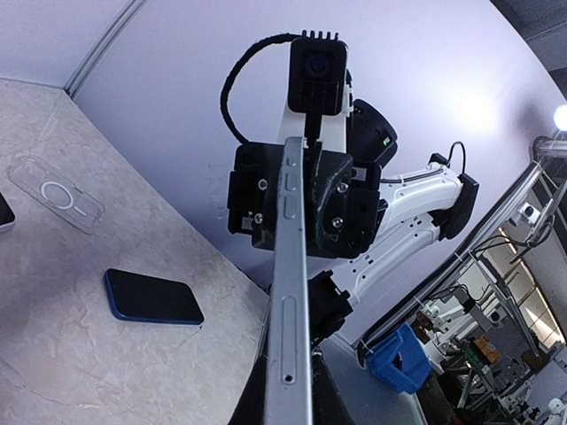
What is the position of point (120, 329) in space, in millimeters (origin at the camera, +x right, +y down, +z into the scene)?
(-179, 128, 295)

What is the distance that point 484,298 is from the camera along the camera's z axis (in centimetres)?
68.0

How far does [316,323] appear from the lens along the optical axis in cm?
45.9

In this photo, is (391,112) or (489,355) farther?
(489,355)

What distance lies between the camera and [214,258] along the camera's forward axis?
60.0 centimetres

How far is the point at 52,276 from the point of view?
26.7cm

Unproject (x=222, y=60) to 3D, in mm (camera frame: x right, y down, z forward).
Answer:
(-139, -342, 638)

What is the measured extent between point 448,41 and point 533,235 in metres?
0.51

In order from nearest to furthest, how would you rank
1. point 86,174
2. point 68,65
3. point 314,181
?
1. point 314,181
2. point 86,174
3. point 68,65

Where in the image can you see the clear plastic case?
(55,193)

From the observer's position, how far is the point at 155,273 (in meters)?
0.42

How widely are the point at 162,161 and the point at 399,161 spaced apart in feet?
1.78

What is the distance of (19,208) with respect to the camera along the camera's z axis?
0.28 metres

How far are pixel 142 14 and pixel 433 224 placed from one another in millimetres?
811

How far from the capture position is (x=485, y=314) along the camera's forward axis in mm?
685

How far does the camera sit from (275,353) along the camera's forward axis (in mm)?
75

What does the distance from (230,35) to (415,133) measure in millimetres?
469

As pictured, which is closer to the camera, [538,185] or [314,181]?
[314,181]
